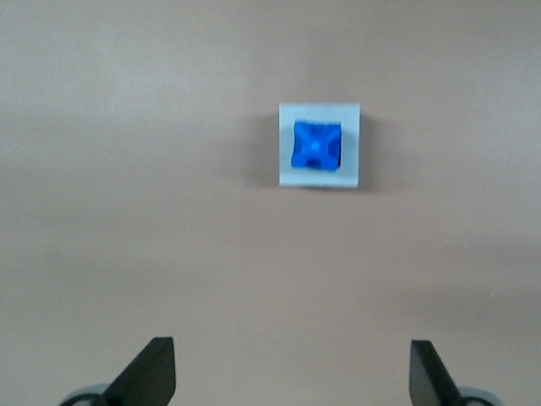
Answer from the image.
true width of the blue block at pixel (316,150): 51 millimetres
measured depth of the blue block at pixel (316,150): 447 millimetres
